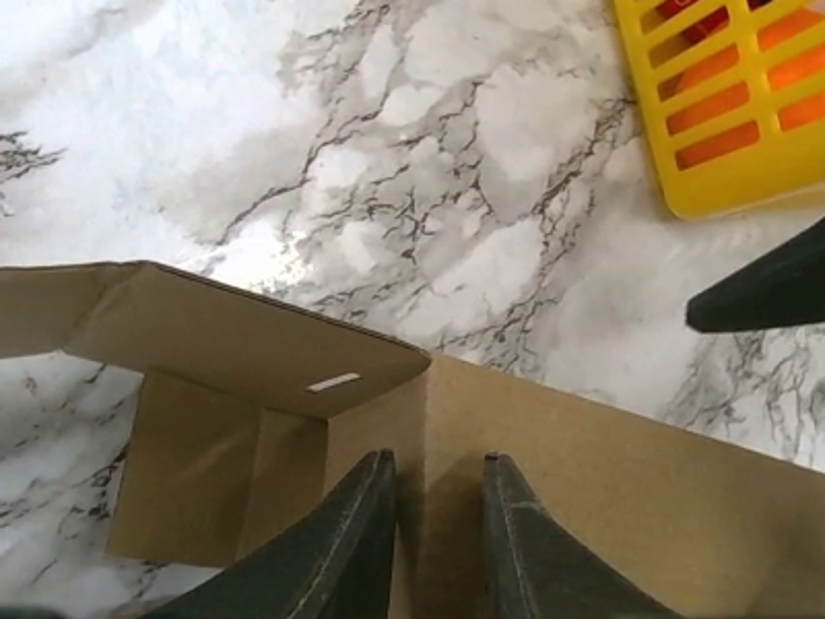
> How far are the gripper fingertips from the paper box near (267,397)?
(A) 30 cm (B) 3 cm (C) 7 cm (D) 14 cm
(C)
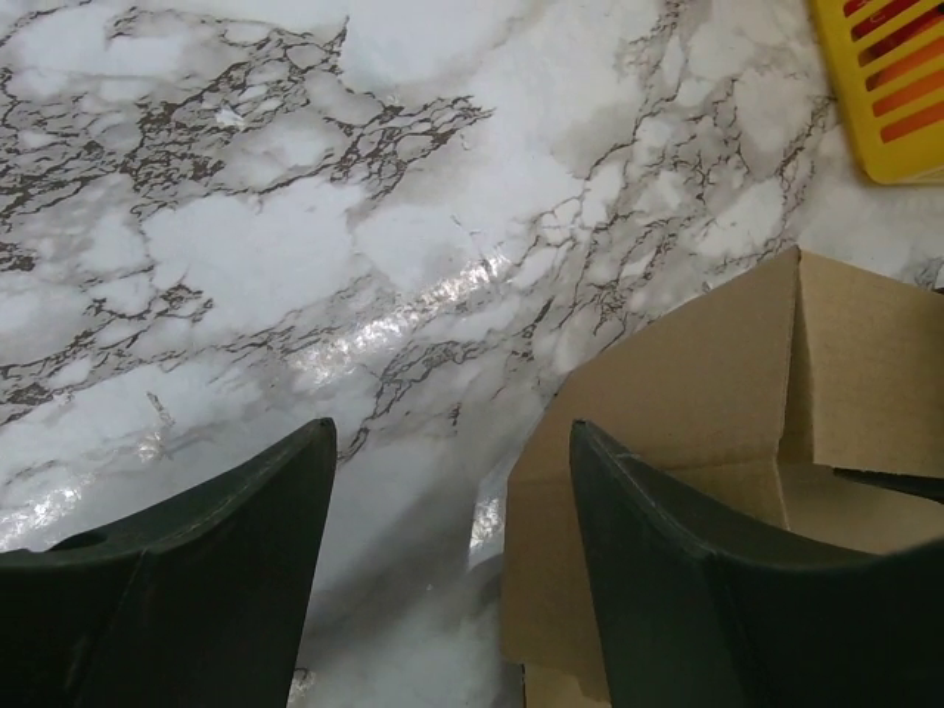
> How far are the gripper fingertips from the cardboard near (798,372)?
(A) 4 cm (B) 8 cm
(B)
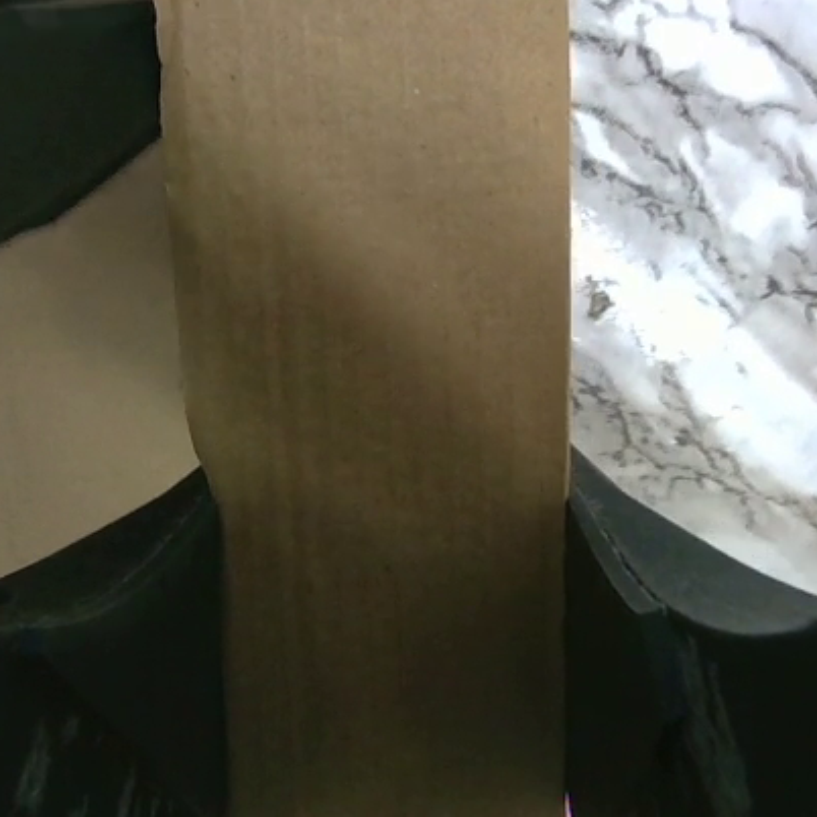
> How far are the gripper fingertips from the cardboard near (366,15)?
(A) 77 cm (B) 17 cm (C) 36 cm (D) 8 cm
(D)
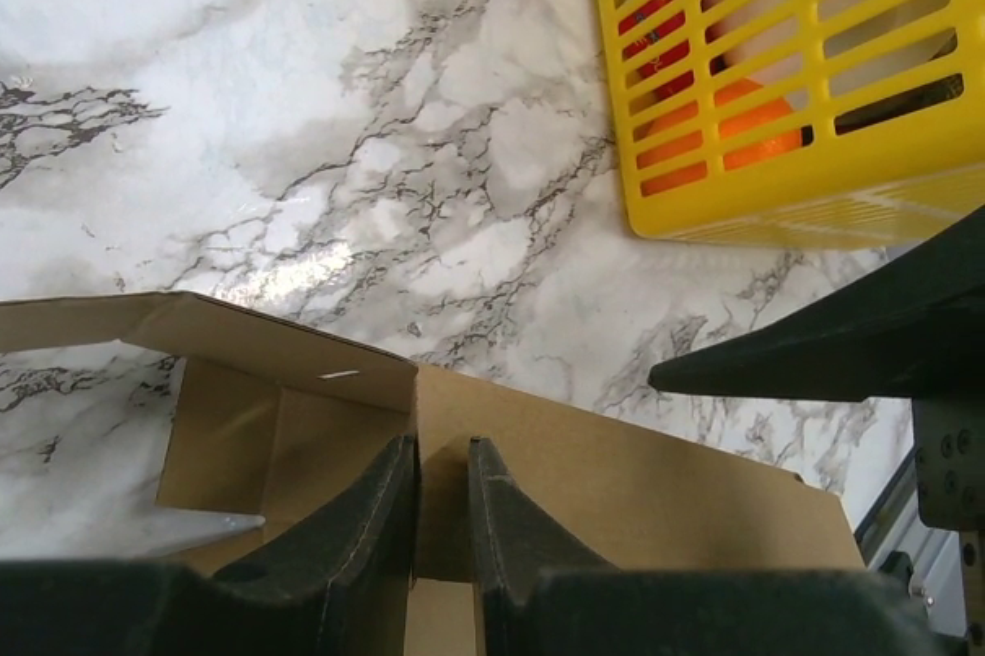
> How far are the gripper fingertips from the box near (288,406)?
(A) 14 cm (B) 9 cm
(B)
